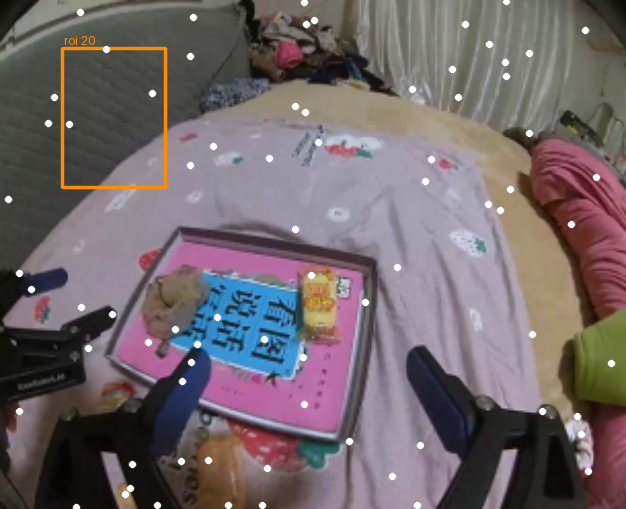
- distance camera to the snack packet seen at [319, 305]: 11.5 inches
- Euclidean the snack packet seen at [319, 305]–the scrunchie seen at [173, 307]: 7.0 inches
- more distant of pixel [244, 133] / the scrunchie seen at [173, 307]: pixel [244, 133]
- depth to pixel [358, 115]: 33.4 inches
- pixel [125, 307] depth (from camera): 10.8 inches
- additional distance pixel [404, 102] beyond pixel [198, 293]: 31.7 inches
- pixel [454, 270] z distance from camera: 14.0 inches
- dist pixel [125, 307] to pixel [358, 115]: 36.1 inches
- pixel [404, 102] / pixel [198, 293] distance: 51.3 inches
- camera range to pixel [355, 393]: 9.4 inches
